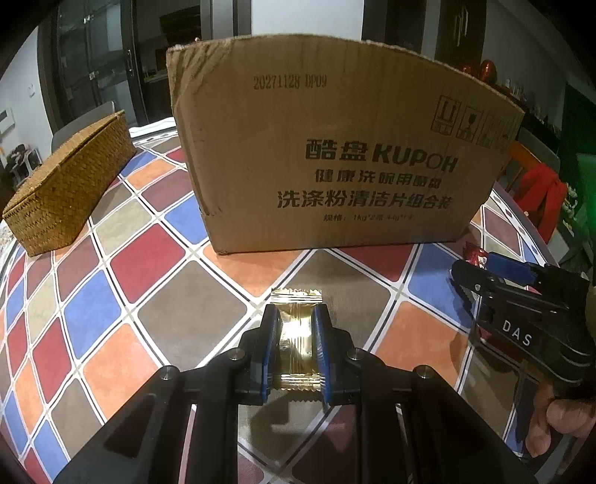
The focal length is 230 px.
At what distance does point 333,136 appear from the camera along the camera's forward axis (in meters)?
0.10

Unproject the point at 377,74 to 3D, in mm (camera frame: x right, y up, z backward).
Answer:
(38, 83, -77)

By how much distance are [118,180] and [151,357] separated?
0.30m

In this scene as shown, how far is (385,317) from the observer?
147 millimetres

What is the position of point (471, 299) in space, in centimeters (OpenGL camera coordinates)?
(15.3, -4.1, -15.3)

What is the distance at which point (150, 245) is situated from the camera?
184mm

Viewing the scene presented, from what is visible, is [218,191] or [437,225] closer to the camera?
[218,191]

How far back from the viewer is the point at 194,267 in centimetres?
17.1

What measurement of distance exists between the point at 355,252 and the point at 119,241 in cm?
23.4

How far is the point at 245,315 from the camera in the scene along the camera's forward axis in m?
0.15

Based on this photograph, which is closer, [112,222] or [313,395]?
[313,395]

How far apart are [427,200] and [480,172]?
53mm

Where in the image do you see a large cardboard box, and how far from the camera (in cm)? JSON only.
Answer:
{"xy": [335, 149], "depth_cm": 11.2}

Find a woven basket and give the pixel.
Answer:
(71, 186)

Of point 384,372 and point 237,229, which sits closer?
point 384,372

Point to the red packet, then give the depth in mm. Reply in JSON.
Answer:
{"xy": [475, 255], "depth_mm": 159}

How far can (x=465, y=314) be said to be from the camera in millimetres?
145

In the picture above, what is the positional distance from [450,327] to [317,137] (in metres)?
0.16

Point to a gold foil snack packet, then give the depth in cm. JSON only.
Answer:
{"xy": [296, 341], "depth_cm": 10.4}

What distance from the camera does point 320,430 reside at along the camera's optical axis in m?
0.10

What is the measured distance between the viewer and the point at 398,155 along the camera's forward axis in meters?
0.12
